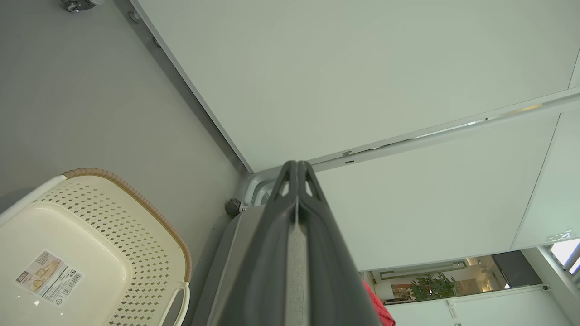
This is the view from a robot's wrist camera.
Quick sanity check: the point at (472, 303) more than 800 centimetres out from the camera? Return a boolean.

false

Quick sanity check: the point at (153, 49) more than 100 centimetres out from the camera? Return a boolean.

false

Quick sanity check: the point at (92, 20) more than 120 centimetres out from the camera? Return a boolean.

false

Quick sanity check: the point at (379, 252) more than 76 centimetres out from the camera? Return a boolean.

true

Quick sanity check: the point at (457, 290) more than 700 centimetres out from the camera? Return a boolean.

false

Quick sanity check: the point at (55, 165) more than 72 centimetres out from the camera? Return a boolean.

false

